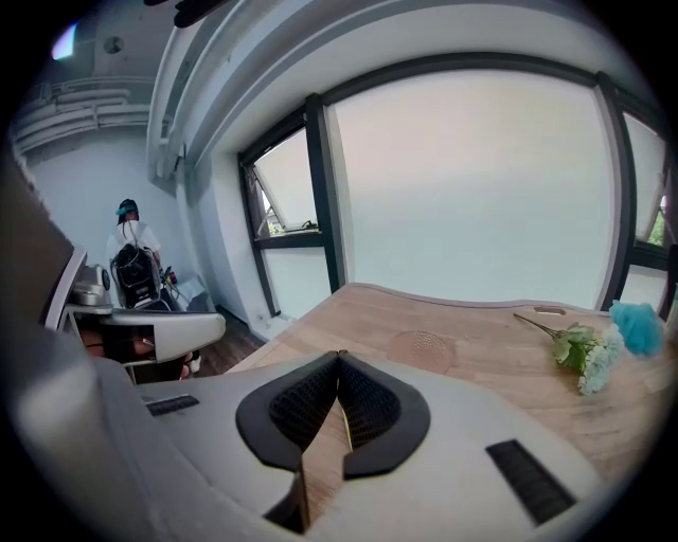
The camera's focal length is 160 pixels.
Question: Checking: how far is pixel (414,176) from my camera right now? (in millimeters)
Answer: 652 millimeters.

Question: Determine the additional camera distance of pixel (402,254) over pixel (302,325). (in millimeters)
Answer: 420 millimeters.

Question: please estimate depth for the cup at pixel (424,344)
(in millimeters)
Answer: 276 millimeters.

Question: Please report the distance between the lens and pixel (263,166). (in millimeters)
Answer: 1212 millimeters.

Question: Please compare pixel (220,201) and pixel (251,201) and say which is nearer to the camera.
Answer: Pixel (220,201).

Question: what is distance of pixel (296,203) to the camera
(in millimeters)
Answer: 1327 millimeters.

